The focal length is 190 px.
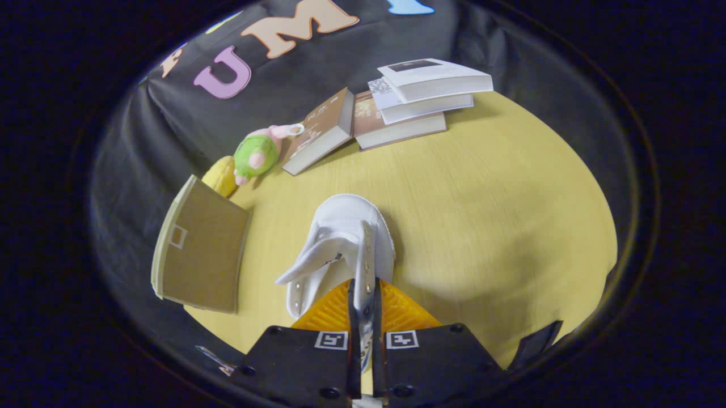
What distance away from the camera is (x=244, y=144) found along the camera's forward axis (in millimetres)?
371

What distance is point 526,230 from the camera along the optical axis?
15.6 centimetres

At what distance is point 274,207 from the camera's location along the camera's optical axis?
0.360 m

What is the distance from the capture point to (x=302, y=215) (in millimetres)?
315

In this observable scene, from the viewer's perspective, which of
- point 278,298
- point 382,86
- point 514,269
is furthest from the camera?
point 382,86

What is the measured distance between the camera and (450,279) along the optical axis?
17.1 cm

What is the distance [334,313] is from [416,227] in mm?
155

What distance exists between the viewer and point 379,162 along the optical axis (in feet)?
1.001

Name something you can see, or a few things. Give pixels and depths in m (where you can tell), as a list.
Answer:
- books (397, 107): 0.259 m
- storage box (198, 255)
- plush toy (258, 153): 0.365 m
- white shoe (347, 238)
- worktop (482, 215): 0.191 m

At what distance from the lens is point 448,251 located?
18.8 centimetres

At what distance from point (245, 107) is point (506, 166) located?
3.233ft

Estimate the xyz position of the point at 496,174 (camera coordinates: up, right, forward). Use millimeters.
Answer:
(59, 178, 207)

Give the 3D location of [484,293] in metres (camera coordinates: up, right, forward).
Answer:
(-0.098, 0.122, 0.147)

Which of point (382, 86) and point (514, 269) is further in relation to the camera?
point (382, 86)

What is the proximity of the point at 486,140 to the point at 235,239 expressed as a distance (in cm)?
52.4

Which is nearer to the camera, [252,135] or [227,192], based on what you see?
[252,135]

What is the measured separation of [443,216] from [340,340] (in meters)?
0.191

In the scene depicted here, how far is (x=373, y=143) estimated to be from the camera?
323 millimetres
